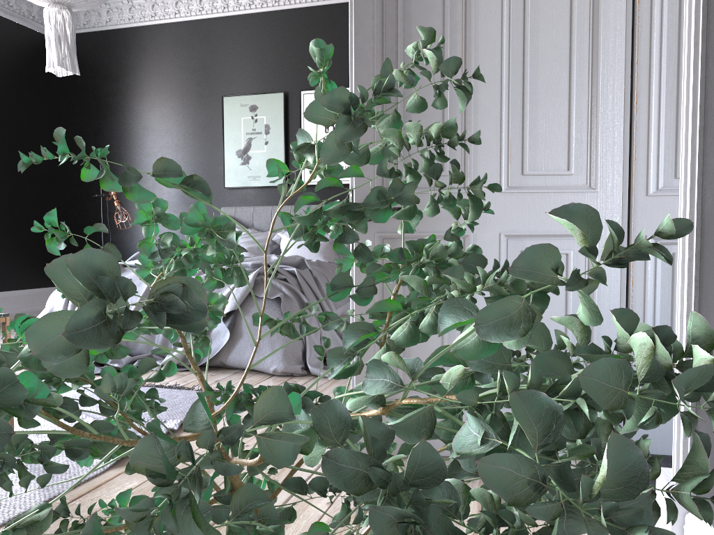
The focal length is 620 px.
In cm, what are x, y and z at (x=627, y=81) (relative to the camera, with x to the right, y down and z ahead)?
(106, -78, 242)

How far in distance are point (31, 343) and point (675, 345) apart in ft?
1.26

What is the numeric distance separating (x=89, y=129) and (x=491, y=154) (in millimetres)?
6817

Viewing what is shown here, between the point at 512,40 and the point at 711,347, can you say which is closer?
the point at 711,347

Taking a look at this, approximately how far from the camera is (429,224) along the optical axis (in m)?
2.43

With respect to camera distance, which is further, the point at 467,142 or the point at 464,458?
the point at 467,142

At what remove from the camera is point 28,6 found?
24.1ft

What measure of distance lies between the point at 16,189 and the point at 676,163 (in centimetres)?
717

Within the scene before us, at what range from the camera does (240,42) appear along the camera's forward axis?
23.6 ft

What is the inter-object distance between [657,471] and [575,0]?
8.06 ft

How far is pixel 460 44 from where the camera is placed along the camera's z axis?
2.41 meters

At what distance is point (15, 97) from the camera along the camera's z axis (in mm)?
7237

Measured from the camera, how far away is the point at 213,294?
1.00 m

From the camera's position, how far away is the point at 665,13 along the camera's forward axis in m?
2.39

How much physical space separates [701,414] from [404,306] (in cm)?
78

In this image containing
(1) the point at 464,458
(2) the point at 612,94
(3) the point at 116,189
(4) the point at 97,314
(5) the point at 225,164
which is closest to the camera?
(4) the point at 97,314

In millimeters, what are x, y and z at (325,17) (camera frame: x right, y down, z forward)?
(-354, -2933, 6894)

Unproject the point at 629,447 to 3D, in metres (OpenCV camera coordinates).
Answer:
(0.12, 0.07, 0.26)

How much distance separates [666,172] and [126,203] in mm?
6723

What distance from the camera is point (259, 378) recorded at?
396 cm

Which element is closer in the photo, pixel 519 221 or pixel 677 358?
pixel 677 358

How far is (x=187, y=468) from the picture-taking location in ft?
1.08

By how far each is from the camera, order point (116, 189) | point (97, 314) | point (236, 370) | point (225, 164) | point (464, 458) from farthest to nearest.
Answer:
point (225, 164), point (236, 370), point (116, 189), point (464, 458), point (97, 314)
